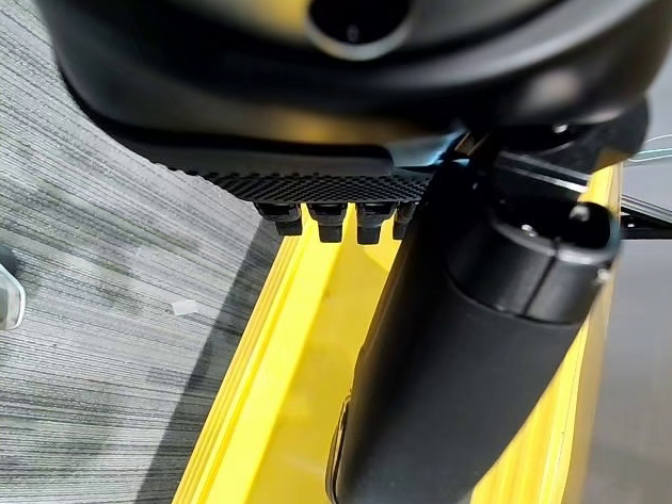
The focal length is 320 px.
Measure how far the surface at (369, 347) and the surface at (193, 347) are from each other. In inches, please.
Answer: Roughly 26.3 in in a straight line.
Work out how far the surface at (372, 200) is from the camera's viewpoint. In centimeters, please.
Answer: Close to 9.3 cm.
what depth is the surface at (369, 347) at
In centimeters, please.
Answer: I'd say 7.5 cm.
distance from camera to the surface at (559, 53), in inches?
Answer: It's 1.4 in away.
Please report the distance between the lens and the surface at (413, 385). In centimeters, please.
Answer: I'd estimate 5.9 cm.
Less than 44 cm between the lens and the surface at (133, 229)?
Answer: no
